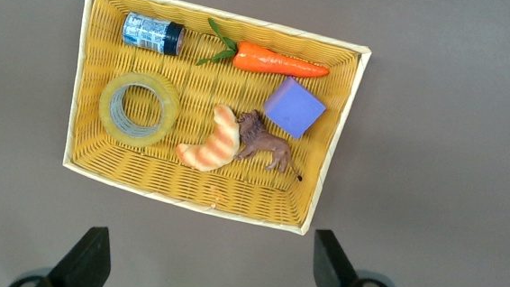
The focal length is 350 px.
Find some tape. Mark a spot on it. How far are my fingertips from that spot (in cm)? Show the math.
Where the fingertips would meet: at (215, 237), depth ≈ 16.4 cm
Tape: at (126, 132), depth ≈ 53.1 cm
Ahead = object depth − fingertip depth = 53.1 − 16.4 = 36.7 cm
Right of the fingertips ≈ -15.9 cm
Down from the fingertips ≈ -2.7 cm
Distance = √(ahead² + right² + down²) = √(36.7² + (-15.9)² + (-2.7)²) = 40.1 cm
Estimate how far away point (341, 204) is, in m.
0.587
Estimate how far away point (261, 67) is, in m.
0.511
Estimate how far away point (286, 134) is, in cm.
55.5
